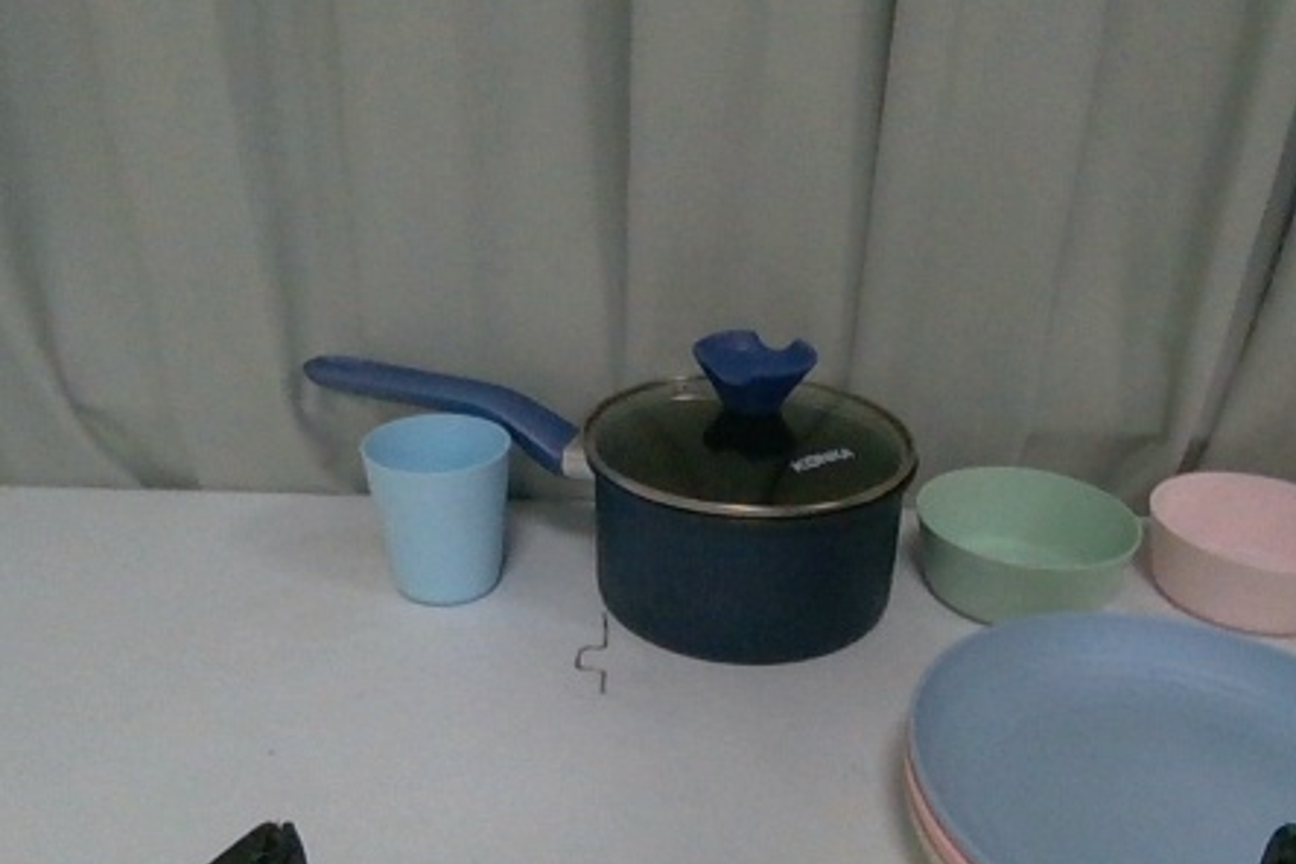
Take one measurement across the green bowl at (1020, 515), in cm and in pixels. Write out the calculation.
True span ≈ 11.6 cm
Opposite edges: (920, 550), (1138, 533)
Span in the image = √((1138 − 920)² + (550 − 533)²) = 219 px
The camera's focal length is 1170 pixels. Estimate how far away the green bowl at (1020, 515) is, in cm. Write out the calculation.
Depth = focal length × true span ÷ span in the image = 1170 × 11.6 ÷ 219 = 62.0 cm
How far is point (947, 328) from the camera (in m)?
0.639
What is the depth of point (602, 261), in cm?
62.4
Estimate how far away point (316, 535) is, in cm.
68.6
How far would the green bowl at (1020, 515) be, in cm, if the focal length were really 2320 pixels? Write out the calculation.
Depth = focal length × true span ÷ span in the image = 2320 × 11.6 ÷ 219 = 122.9 cm
